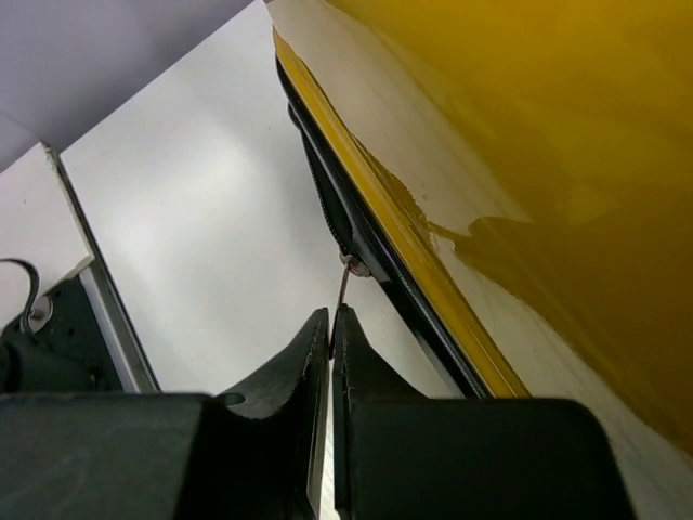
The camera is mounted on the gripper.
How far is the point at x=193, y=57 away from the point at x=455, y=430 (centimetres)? It comes to 47.3 cm.
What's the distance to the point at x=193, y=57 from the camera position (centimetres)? Approximately 42.0 cm.
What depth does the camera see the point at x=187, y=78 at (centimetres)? It's 40.7 cm away.
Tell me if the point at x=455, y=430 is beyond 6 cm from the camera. No
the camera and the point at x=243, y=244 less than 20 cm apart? No
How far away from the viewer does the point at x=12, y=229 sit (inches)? Around 15.0 in.
